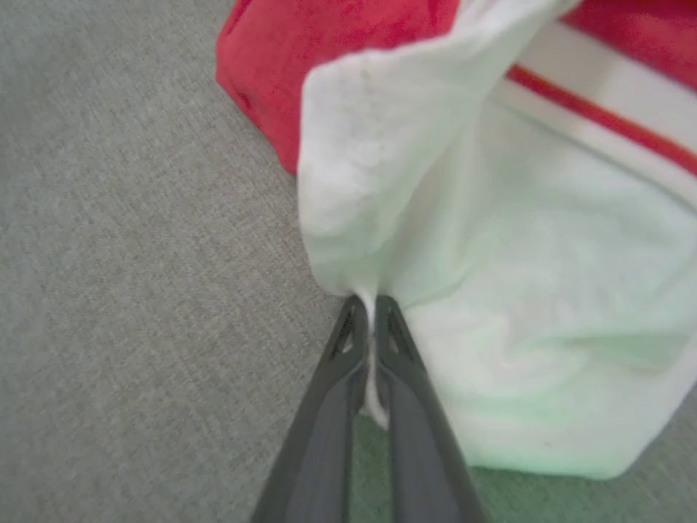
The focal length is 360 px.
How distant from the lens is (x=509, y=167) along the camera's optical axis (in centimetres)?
9.0

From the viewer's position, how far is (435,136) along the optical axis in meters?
0.073

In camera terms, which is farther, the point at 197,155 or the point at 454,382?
the point at 197,155

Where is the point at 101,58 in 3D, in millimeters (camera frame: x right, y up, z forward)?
(-94, 77, 145)

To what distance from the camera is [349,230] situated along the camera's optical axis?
79mm

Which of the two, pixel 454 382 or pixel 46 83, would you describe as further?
pixel 46 83

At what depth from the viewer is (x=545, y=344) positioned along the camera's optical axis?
8.4 centimetres

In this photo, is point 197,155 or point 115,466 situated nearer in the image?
point 115,466

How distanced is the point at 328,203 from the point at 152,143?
0.085m

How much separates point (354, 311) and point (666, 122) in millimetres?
87

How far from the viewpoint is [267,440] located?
0.090 m

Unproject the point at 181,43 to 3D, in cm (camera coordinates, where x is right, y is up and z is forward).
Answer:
(-6.2, 8.1, 14.2)

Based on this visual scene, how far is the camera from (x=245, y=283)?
105 mm

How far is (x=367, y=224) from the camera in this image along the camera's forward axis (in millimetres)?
78

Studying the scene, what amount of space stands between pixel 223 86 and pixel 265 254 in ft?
0.201

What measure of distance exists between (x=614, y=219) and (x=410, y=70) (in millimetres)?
59

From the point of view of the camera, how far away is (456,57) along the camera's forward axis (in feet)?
0.221
